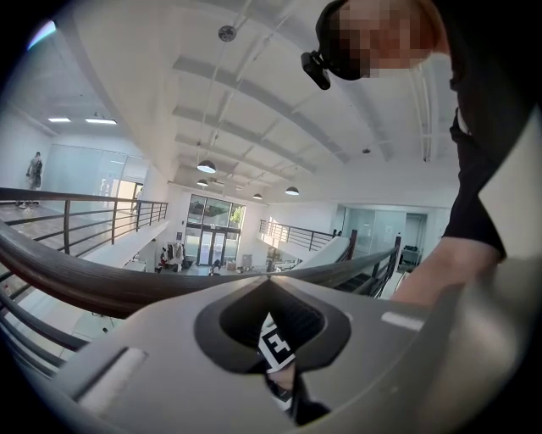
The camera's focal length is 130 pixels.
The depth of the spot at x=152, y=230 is 3.33 m.
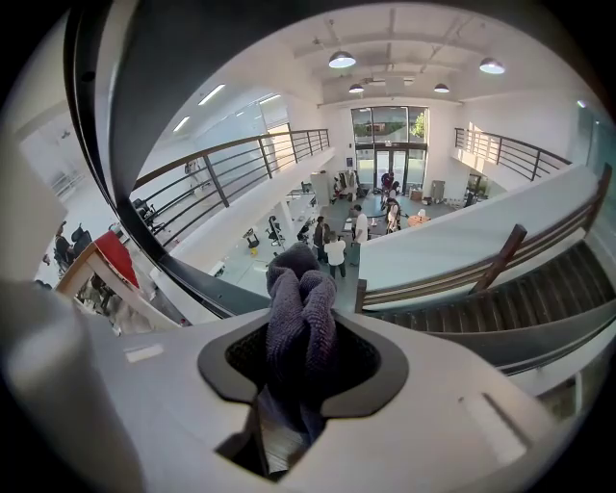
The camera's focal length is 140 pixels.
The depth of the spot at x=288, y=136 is 3.54 m.
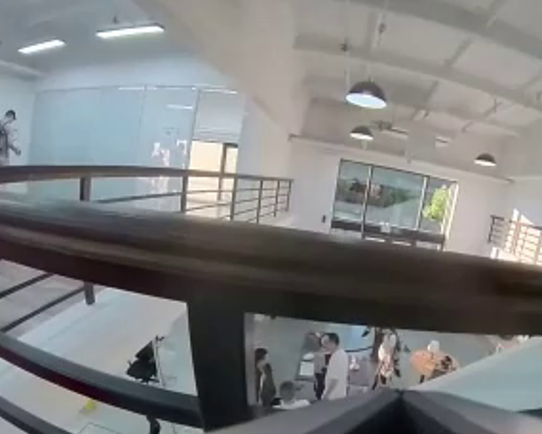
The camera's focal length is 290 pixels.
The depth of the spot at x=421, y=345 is 5.94 m.
